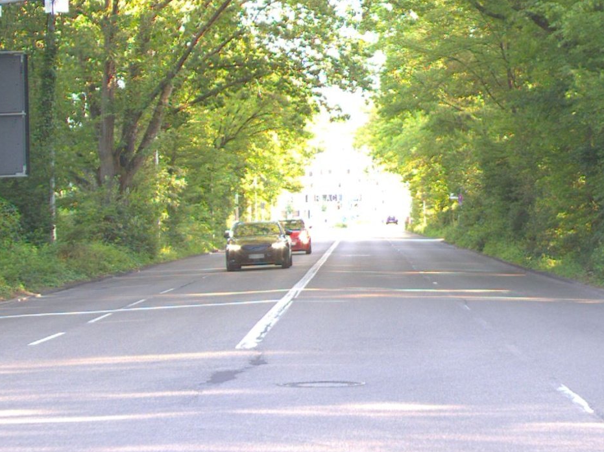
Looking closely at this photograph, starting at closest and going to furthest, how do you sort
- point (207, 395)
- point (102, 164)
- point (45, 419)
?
point (45, 419) < point (207, 395) < point (102, 164)

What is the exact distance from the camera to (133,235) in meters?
78.5

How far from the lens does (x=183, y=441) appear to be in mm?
15283

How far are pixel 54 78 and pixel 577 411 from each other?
52394 millimetres

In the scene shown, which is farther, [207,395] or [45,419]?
[207,395]

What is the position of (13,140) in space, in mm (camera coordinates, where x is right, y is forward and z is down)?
(-7072, 54801, -2089)

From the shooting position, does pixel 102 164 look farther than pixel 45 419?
Yes

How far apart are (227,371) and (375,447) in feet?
23.9

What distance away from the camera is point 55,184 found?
2403 inches

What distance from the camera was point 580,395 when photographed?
18.4 metres

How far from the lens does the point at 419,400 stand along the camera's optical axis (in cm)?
1811

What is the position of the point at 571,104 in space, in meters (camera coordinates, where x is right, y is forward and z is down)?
(6.41, 52.84, -2.88)

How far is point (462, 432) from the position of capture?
1558 centimetres

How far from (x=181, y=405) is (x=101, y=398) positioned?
1.30 m

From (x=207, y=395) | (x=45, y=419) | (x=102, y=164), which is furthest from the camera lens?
(x=102, y=164)

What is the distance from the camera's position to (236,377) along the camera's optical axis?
2088 centimetres

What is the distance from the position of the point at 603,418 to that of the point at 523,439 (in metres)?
1.61

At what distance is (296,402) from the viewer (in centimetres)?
1794

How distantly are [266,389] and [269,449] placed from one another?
461cm

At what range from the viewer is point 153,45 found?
260 ft

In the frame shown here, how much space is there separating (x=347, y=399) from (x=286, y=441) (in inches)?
131

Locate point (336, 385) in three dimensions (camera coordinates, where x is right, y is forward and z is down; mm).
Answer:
(306, 19922, 1424)
